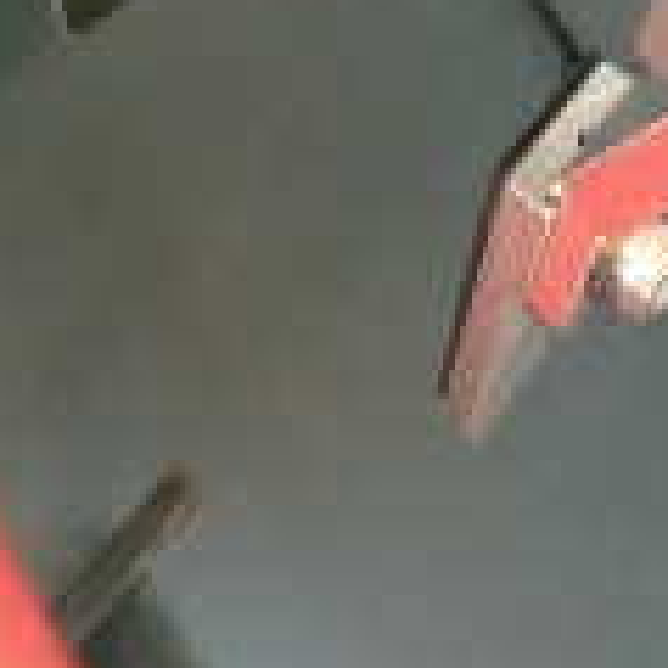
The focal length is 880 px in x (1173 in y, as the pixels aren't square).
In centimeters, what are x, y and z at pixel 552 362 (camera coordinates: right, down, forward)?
(7.0, 0.7, 29.2)

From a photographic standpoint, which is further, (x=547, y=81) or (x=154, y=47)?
(x=547, y=81)

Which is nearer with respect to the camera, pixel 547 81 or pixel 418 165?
pixel 418 165

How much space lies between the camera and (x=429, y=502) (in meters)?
0.26

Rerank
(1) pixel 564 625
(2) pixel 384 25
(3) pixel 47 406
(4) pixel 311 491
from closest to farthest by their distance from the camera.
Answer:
(3) pixel 47 406, (4) pixel 311 491, (1) pixel 564 625, (2) pixel 384 25

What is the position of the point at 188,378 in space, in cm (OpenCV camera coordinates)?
(-4.1, 0.9, 24.0)

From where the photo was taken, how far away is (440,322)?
0.28 meters

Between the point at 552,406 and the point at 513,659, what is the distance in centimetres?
6.2

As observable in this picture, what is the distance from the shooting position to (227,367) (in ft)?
0.81

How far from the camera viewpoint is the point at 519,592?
267 millimetres

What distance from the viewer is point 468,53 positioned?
308 mm

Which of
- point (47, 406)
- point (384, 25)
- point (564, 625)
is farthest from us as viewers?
point (384, 25)

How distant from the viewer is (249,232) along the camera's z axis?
0.26 metres

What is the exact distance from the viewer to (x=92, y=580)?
0.516 ft

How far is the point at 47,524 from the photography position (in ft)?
0.71

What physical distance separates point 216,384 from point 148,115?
0.06 metres

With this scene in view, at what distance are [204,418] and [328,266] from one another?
0.05m

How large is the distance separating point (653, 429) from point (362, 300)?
10.7cm

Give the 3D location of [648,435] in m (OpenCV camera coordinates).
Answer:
(0.102, 0.025, 0.301)

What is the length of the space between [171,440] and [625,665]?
148 millimetres

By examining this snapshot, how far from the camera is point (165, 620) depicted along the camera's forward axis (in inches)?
8.75

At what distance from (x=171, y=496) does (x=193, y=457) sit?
0.08 meters

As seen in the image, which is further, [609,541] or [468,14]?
[468,14]
